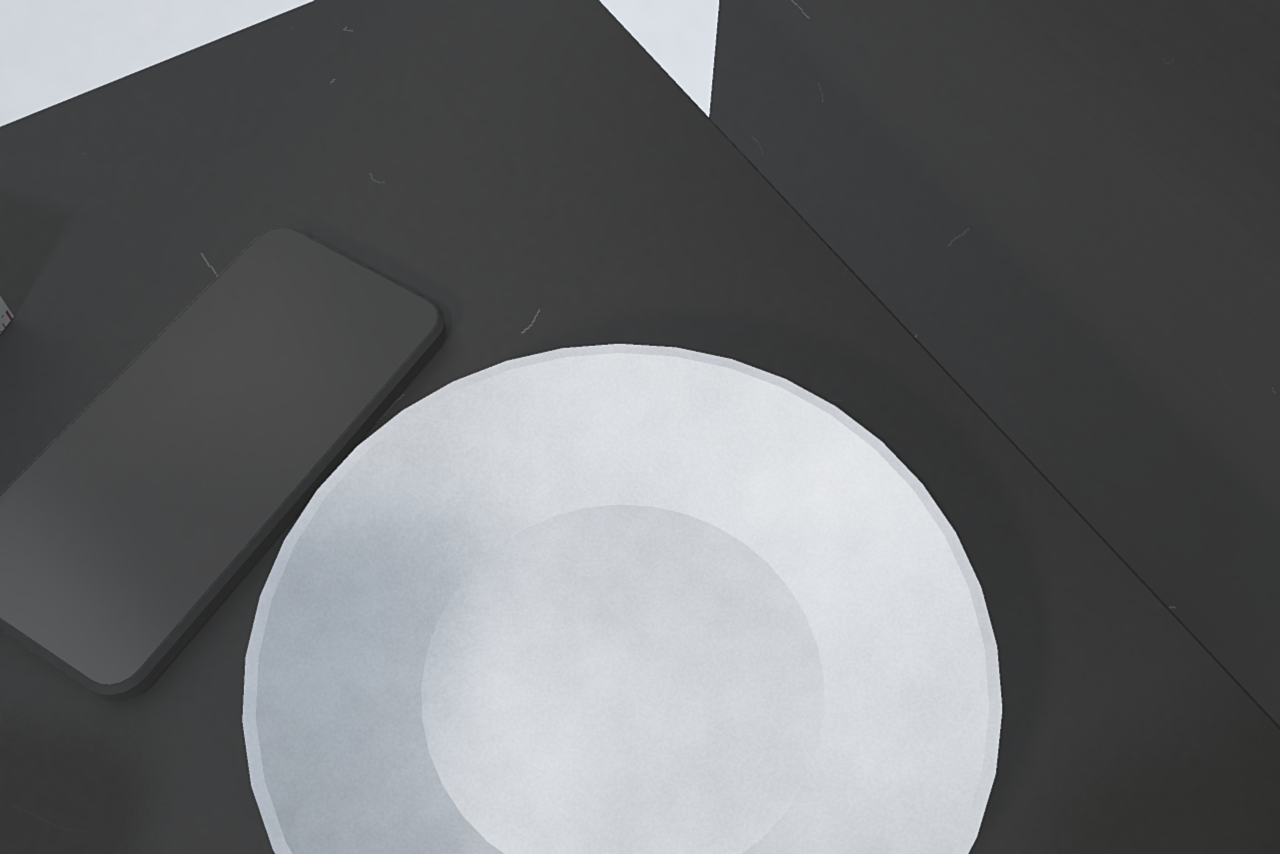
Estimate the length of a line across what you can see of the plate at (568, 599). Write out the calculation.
True span ≈ 17.5 cm
Endpoints: (260, 599), (983, 599)
Span in the image = 983 − 260 = 723 px
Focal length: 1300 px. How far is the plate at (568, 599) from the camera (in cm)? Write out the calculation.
Depth = focal length × true span / span in the image = 1300 × 17.5 / 723 = 31.5 cm
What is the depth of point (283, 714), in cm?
30.2
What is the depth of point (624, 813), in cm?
30.8
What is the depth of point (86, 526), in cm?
34.0
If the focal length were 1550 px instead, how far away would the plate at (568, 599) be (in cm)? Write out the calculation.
Depth = focal length × true span / span in the image = 1550 × 17.5 / 723 = 37.5 cm
